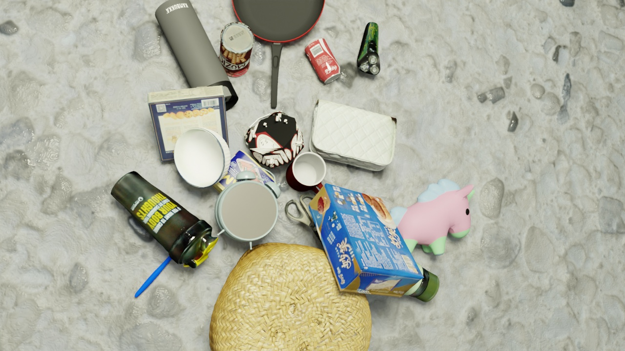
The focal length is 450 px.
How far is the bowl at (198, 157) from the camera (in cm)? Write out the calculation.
Edge pixels: (201, 127), (201, 187)
Actual size parallel to the image plane ≈ 11.9 cm
Apparent size = 187 - 127 = 60 px
Distance = focal length × actual size / apparent size = 450 × 11.9 / 60 = 89.2 cm
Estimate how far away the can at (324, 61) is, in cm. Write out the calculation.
Edge pixels: (312, 41), (333, 80)
Actual size parallel to the image plane ≈ 10.4 cm
Apparent size = √((333 - 312)² + (80 - 41)²) = 44 px
Distance = focal length × actual size / apparent size = 450 × 10.4 / 44 = 106.4 cm
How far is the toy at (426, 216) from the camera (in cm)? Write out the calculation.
Edge pixels: (400, 232), (473, 186)
Actual size parallel to the image plane ≈ 19.4 cm
Apparent size = √((473 - 400)² + (232 - 186)²) = 86 px
Distance = focal length × actual size / apparent size = 450 × 19.4 / 86 = 101.5 cm
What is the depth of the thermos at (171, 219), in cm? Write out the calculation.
Edge pixels: (113, 186), (208, 255)
Actual size parallel to the image plane ≈ 22.9 cm
Apparent size = √((208 - 113)² + (255 - 186)²) = 117 px
Distance = focal length × actual size / apparent size = 450 × 22.9 / 117 = 88.1 cm
